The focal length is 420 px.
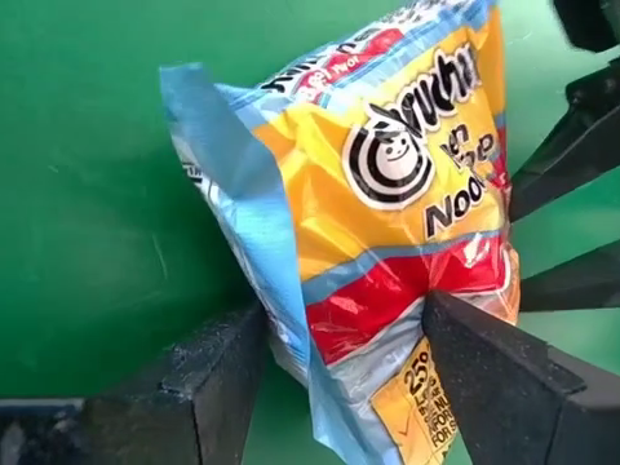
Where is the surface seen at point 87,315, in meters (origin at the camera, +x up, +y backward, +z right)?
(-0.017, -0.086, -0.046)

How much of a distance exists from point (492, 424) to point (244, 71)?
0.10 meters

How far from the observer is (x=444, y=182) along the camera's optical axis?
106mm

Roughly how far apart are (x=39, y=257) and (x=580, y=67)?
269 millimetres

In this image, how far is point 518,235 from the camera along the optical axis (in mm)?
205

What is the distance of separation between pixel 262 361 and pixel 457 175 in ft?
0.22

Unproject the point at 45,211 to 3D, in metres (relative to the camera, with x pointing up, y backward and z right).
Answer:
(0.004, -0.083, -0.053)

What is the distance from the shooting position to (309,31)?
0.422 ft

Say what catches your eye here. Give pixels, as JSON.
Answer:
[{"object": "red band", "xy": [361, 311]}]

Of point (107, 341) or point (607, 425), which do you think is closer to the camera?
point (607, 425)

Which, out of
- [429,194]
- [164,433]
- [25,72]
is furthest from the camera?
[429,194]

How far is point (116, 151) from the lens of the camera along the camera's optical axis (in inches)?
3.60

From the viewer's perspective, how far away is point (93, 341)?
0.285 ft

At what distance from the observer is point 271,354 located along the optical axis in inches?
4.47

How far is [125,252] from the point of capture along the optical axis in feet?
0.30

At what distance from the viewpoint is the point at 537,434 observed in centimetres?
6.1

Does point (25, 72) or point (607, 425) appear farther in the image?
point (25, 72)
